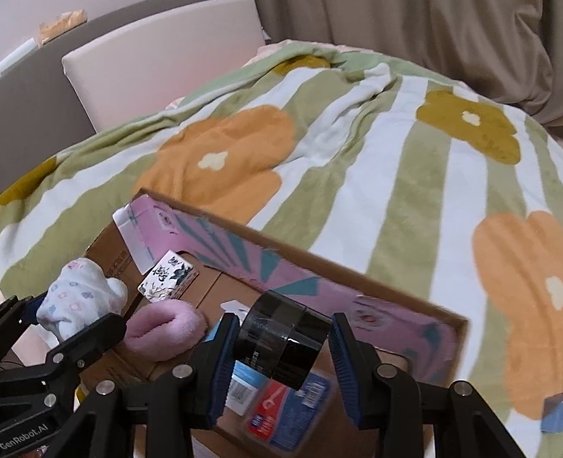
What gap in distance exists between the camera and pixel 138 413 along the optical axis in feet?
0.188

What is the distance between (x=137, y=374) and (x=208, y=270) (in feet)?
0.469

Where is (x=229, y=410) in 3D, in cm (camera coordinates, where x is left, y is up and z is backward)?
(4.3, -14.6, -17.6)

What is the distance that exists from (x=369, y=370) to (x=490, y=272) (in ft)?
0.835

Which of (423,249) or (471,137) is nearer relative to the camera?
(423,249)

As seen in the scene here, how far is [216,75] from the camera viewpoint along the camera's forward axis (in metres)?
0.717

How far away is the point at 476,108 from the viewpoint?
44.6cm

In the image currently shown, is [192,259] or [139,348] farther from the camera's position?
[192,259]

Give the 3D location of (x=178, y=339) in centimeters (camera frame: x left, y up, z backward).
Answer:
(9.2, -9.6, -20.8)

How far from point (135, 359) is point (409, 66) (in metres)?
0.869

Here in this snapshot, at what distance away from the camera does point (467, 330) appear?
111 millimetres

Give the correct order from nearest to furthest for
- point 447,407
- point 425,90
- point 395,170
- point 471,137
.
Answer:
point 447,407 → point 395,170 → point 471,137 → point 425,90

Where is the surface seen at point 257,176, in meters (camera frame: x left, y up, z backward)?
(0.037, 0.082, -0.405)

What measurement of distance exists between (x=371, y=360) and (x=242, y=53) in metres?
0.945

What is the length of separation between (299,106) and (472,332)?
1.352 ft

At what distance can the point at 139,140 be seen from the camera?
420 mm

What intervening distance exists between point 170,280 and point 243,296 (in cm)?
8.3

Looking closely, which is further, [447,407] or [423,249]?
[423,249]

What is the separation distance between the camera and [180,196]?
0.359m

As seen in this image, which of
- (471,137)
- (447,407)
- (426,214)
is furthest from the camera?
(471,137)

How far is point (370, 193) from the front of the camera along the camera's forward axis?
1.096ft

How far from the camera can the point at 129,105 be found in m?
0.553

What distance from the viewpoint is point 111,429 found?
4.4cm
